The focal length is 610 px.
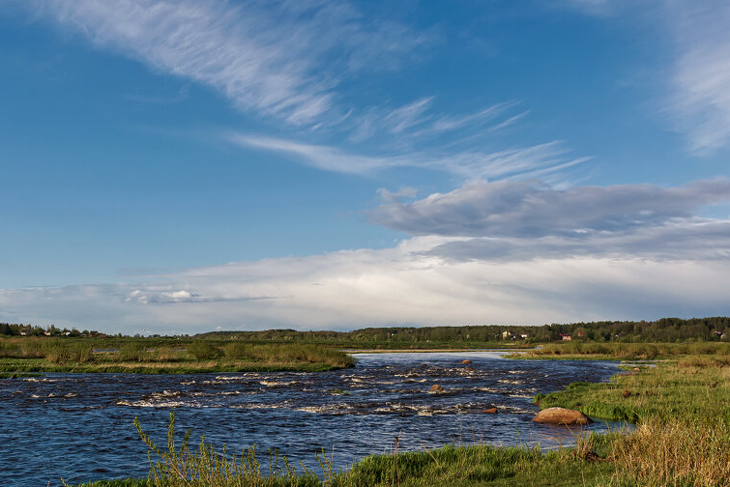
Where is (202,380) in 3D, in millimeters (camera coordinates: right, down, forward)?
(-14015, 11761, 52289)

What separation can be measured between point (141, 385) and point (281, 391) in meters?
11.2

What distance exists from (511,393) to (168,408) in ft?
81.5

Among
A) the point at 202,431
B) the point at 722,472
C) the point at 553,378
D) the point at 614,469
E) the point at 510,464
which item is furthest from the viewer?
the point at 553,378

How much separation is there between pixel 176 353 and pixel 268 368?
1557cm

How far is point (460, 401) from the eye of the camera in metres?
40.9

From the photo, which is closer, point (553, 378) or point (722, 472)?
point (722, 472)

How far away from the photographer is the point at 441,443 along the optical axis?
24.8 meters

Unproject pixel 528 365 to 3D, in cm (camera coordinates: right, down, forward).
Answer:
(2126, 1602, 8173)

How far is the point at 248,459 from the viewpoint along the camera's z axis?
9899 mm

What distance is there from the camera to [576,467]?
17.5 meters

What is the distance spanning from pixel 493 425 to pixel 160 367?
3984cm

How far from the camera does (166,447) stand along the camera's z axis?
22143mm

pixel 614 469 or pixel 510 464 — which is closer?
pixel 614 469

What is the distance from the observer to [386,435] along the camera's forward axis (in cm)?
2732

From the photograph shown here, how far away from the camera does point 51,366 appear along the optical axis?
5962 centimetres

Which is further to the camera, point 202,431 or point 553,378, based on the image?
point 553,378

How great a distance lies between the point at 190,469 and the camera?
883 cm

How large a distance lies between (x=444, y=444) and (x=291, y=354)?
2020 inches

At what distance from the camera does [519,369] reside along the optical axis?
73.3m

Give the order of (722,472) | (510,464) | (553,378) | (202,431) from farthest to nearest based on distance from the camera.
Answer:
(553,378)
(202,431)
(510,464)
(722,472)

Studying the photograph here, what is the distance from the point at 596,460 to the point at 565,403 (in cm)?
1931

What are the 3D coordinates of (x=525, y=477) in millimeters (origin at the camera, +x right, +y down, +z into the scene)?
(4186, 6161, 16548)
